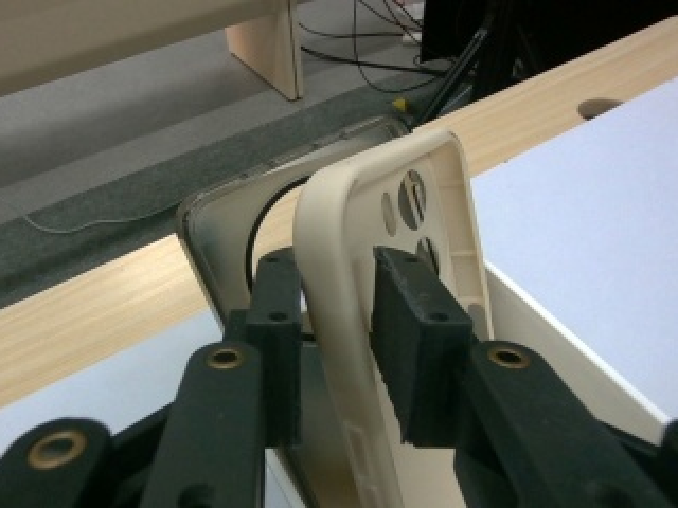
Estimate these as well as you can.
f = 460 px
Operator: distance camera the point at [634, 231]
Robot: 31.0 cm.
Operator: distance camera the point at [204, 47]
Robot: 210.5 cm.
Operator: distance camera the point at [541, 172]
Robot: 35.4 cm.
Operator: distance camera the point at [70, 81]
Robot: 196.5 cm.
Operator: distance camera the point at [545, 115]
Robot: 44.3 cm.
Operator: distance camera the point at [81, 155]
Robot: 157.2 cm.
